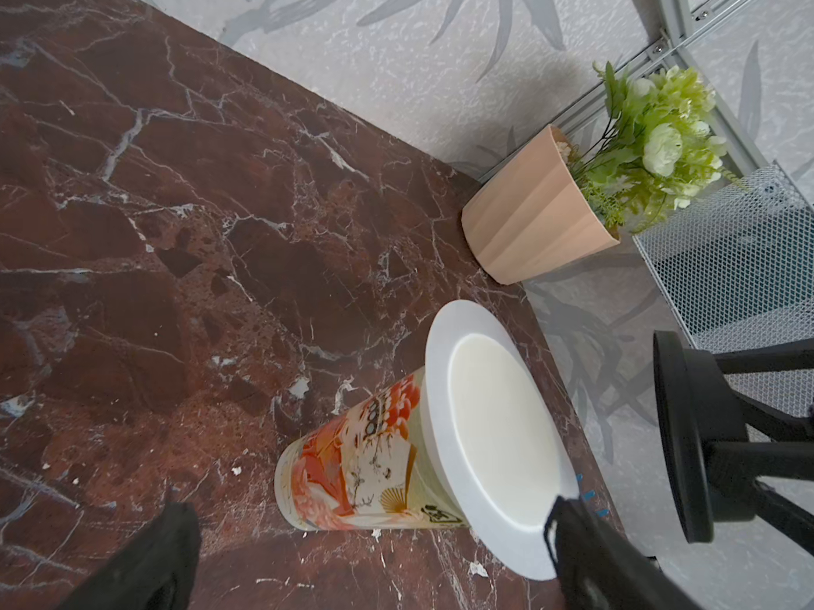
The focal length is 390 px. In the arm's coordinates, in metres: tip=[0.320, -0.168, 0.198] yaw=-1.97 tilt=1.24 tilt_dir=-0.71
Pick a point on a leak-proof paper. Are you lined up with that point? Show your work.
Leak-proof paper: pixel (487, 430)
Going straight down, the gripper lands at: (135, 574)
Gap right in the image ≈ 0.081 m
Gap up in the image ≈ 0.045 m
Image right, in the arm's axes = (cos(yaw), sin(yaw)) = (cos(-1.97), sin(-1.97)) = (-0.389, -0.921)
Image up, in the arm's axes = (-sin(yaw), cos(yaw)) = (0.921, -0.389)
Move = gap right × image right + gap up × image up = 0.081 × (-0.389, -0.921) + 0.045 × (0.921, -0.389) = (0.010, -0.092) m
Target = tip + move = (0.320, -0.168) + (0.010, -0.092) = (0.330, -0.260) m
Distance to move = √(0.010² + (-0.092)²) = 0.093 m
Lined up (within 0.02 m)? 0.093 ≥ 0.02, so no
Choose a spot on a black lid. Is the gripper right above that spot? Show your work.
Black lid: pixel (682, 442)
Going straight down, the gripper lands at: (135, 574)
Gap right in the image ≈ 0.139 m
Gap up in the image ≈ 0.038 m
Image right, in the arm's axes = (cos(yaw), sin(yaw)) = (cos(-1.97), sin(-1.97)) = (-0.389, -0.921)
Image up, in the arm's axes = (-sin(yaw), cos(yaw)) = (0.921, -0.389)
Move = gap right × image right + gap up × image up = 0.139 × (-0.389, -0.921) + 0.038 × (0.921, -0.389) = (-0.019, -0.143) m
Target = tip + move = (0.320, -0.168) + (-0.019, -0.143) = (0.301, -0.311) m
Distance to move = √((-0.019)² + (-0.143)²) = 0.144 m
Lined up (within 0.02 m)? 0.144 ≥ 0.02, so no
